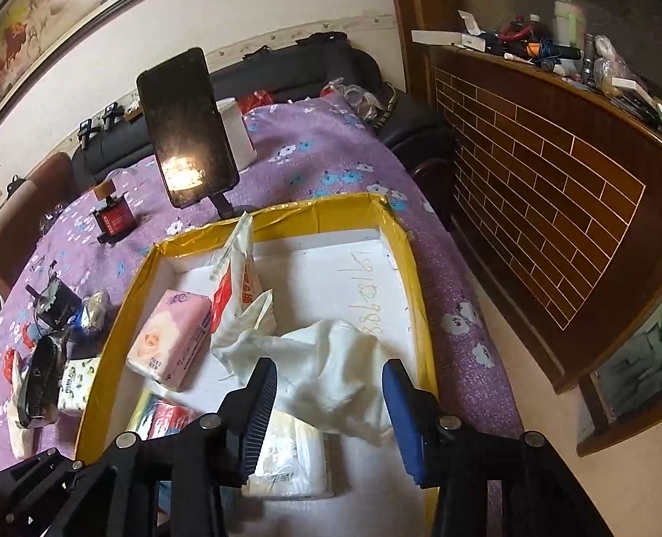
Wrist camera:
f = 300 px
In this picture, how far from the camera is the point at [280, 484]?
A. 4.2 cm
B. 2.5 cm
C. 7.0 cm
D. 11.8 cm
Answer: D
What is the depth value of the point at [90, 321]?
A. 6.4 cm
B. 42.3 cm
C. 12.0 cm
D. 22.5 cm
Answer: D
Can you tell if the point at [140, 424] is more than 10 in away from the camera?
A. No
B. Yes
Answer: A
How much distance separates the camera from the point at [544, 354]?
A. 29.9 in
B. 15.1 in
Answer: A
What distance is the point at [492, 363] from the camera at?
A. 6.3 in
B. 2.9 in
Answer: A
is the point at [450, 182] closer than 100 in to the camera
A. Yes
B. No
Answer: A
